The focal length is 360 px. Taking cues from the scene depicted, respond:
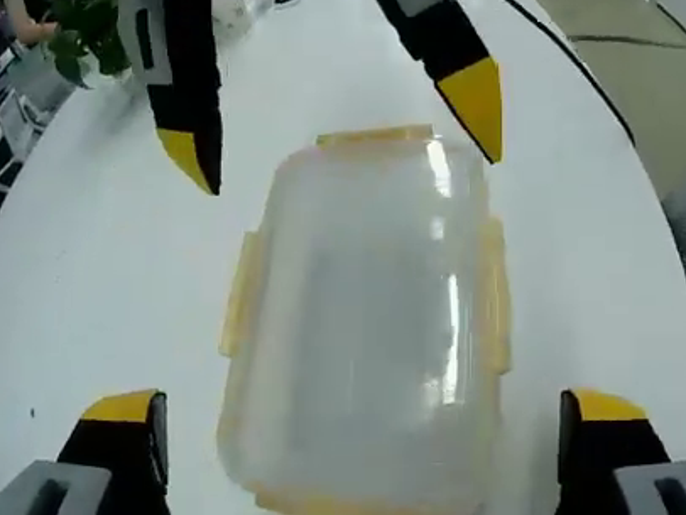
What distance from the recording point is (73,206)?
421 millimetres

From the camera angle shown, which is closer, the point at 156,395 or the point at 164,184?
the point at 156,395

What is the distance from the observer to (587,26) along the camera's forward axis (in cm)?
127.1

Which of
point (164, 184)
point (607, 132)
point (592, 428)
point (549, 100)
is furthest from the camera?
point (164, 184)

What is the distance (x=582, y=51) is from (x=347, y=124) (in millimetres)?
1664

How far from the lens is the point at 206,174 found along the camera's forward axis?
152 mm

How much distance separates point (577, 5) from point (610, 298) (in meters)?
2.264

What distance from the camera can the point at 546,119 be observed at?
23.6 centimetres

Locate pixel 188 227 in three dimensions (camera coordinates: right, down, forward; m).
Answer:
(-0.139, -0.025, 0.300)

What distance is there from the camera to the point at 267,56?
1.365 feet

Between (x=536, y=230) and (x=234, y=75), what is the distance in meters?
0.416

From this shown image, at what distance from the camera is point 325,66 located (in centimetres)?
35.8

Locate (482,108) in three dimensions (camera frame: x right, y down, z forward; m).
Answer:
(0.045, -0.048, 0.103)

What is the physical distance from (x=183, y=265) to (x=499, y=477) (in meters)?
0.271

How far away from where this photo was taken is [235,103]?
0.378 m

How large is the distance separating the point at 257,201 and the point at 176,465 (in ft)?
0.704

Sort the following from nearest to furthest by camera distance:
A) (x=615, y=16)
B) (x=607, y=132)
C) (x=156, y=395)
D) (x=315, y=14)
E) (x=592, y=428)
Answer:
1. (x=592, y=428)
2. (x=156, y=395)
3. (x=607, y=132)
4. (x=315, y=14)
5. (x=615, y=16)

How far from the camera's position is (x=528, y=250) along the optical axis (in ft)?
0.644

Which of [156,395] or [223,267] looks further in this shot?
[223,267]

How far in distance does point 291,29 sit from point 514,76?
33.7cm

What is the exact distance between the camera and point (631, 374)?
0.466 feet

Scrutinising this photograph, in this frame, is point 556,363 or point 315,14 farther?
point 315,14

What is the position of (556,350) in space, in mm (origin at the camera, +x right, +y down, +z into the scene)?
(114, 53, 165)
